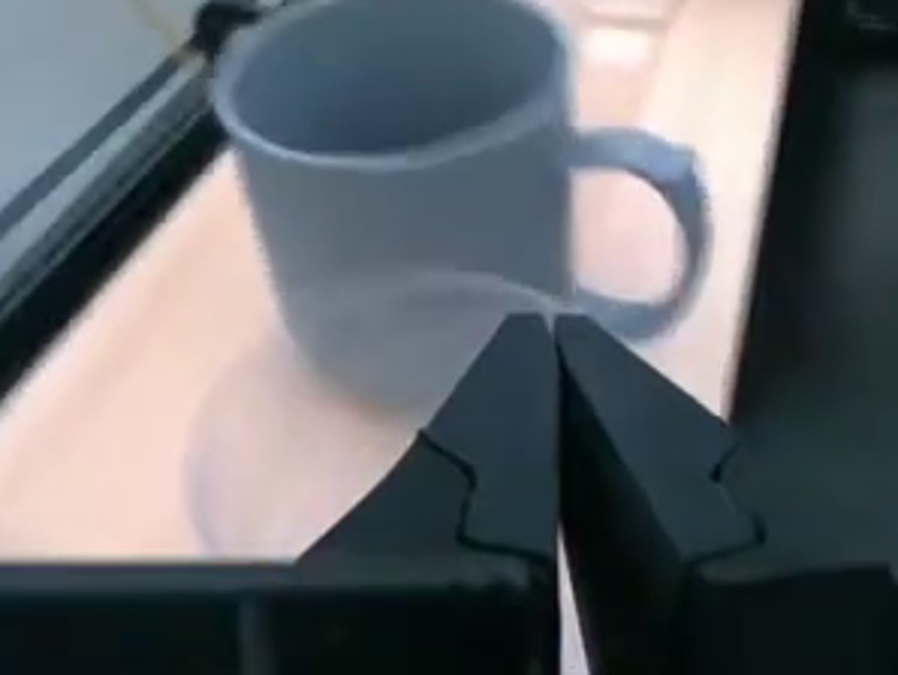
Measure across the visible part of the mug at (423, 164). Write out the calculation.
Real size: about 10.3 cm
Edges: (239, 171), (690, 154)
Size in pixels = sqrt((690 - 239)^2 + (171 - 154)^2) = 451 px
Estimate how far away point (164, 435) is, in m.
0.27
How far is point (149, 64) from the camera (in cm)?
249.8
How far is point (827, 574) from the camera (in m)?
0.04
